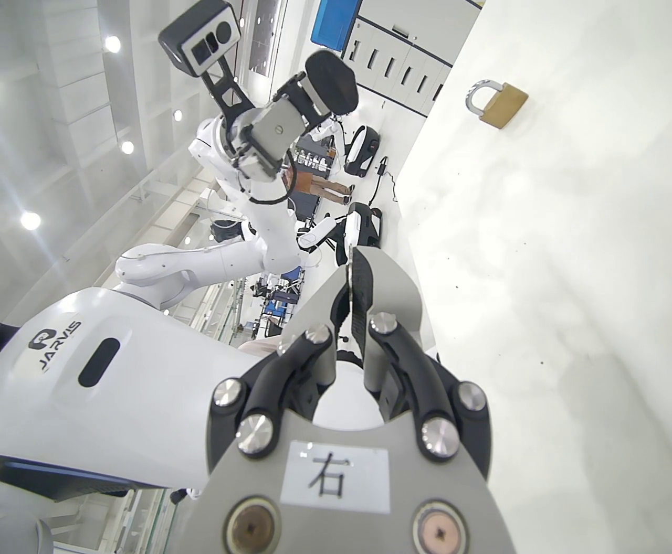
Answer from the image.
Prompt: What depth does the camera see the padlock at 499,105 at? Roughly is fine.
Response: ~11 in.

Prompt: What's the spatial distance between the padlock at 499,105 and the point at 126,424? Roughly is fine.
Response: ~25 in.

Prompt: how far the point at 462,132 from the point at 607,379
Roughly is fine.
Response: ~14 in.

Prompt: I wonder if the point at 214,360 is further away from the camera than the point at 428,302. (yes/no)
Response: Yes.

